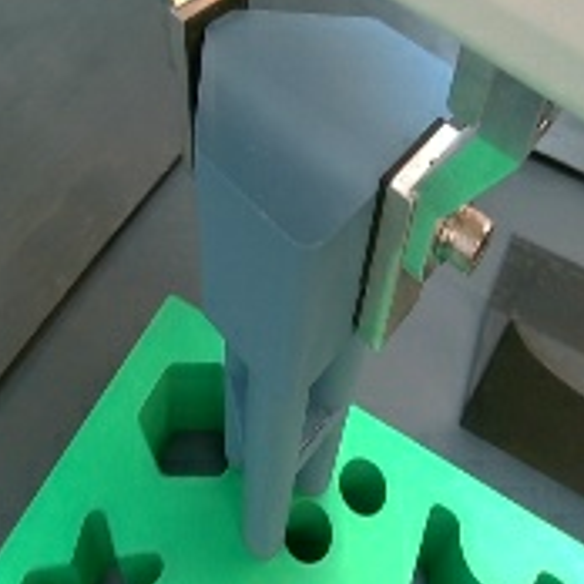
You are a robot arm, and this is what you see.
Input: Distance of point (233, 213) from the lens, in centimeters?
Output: Around 12.5 centimeters.
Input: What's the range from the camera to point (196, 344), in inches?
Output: Around 10.6 inches.
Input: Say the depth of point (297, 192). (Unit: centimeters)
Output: Around 11.6 centimeters.
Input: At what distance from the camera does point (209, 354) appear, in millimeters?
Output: Around 266 millimeters.
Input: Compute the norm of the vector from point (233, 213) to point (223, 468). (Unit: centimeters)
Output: Around 18.5 centimeters.
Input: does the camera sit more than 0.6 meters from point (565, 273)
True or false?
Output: False.
